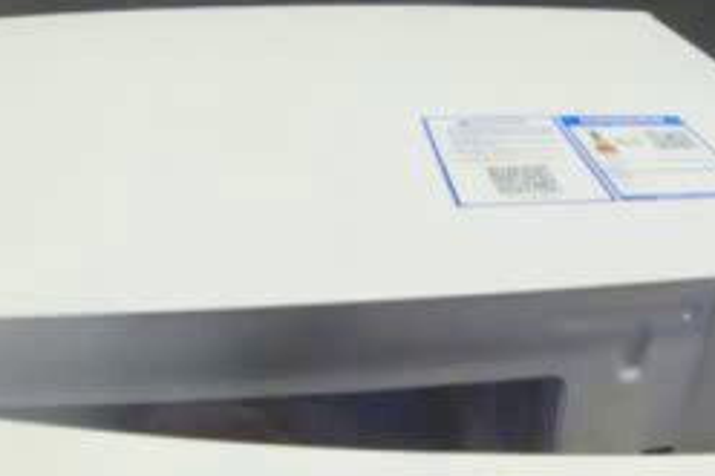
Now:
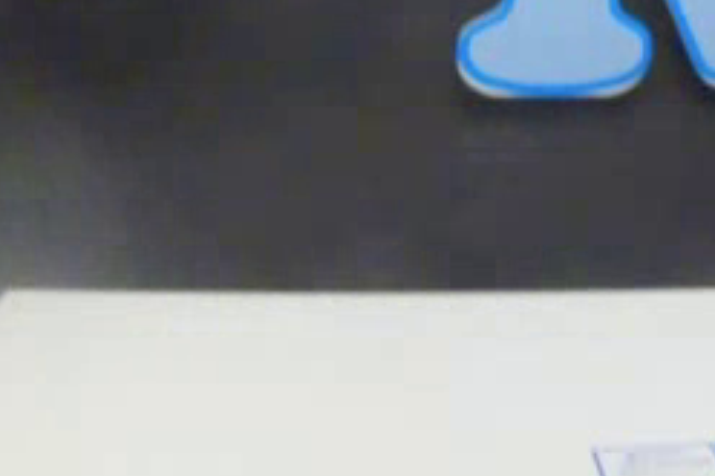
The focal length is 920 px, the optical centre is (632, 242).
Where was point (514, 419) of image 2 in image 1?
[343, 99]
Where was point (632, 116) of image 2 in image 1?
out of view
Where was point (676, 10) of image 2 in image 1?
out of view
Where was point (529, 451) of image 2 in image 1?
[355, 122]
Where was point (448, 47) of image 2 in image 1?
out of view
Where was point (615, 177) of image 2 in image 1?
out of view
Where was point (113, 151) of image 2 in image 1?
out of view
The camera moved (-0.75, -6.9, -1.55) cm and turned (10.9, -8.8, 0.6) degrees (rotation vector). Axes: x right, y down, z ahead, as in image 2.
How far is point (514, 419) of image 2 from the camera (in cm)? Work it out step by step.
Same point in image 1: (343, 99)
Lens distortion: too large to triangulate
Depth by eye ≈ 32.8 cm
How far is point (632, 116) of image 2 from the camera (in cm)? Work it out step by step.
Same point in image 1: out of view, so can't triangulate
Depth by eye ≈ 56.1 cm
